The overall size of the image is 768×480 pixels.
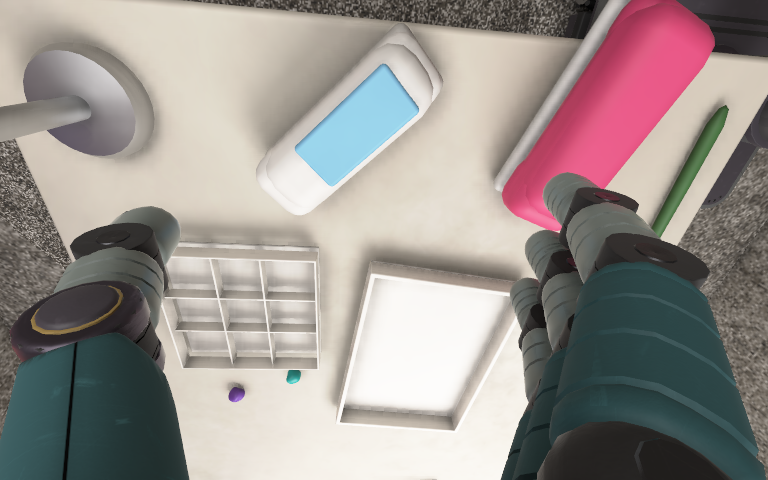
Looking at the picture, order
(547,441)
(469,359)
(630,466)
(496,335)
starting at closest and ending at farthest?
(630,466) < (547,441) < (496,335) < (469,359)

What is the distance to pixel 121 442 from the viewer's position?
0.078 metres

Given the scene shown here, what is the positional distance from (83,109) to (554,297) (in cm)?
48.0

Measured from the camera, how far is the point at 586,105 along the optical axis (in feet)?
1.138

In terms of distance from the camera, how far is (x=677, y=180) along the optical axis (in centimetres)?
47.6

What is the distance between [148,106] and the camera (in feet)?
1.283

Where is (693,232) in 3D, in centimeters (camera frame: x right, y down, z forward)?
(130.0, -3.1, 140.3)

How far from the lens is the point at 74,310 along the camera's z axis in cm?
10.6

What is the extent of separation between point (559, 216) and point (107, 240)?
0.216 metres

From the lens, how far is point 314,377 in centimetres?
65.6

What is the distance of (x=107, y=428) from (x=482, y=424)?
83.8cm

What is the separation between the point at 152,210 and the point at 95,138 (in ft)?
1.005

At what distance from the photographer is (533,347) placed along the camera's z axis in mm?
175

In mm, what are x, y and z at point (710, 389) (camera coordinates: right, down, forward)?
(60, 28, 62)

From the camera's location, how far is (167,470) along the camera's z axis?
0.079 meters

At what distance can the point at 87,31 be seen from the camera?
35.9 cm

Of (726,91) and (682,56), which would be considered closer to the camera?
(682,56)

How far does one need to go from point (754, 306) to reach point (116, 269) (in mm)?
2136

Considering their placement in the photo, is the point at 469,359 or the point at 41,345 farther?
the point at 469,359

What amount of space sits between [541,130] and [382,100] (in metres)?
0.219

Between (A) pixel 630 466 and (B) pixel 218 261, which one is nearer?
(A) pixel 630 466

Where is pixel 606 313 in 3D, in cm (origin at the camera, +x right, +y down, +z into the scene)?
(5.5, 1.8, 8.3)

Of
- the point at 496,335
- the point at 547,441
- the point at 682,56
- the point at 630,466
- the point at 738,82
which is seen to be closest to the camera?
the point at 630,466
